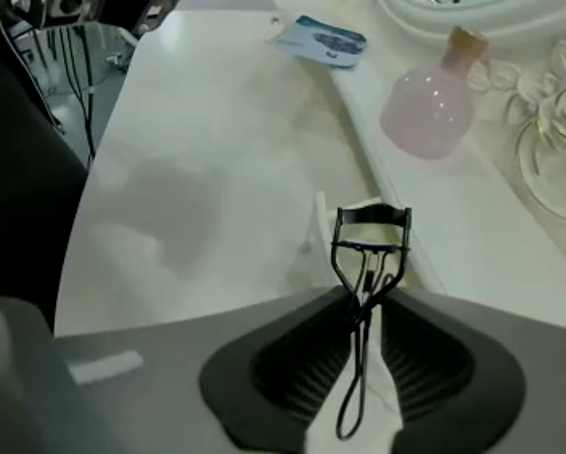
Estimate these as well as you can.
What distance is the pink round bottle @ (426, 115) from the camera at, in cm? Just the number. 14.6
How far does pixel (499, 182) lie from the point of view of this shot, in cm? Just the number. 16.1
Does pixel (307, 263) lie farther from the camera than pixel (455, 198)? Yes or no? Yes.
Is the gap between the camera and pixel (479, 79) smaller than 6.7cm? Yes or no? No.
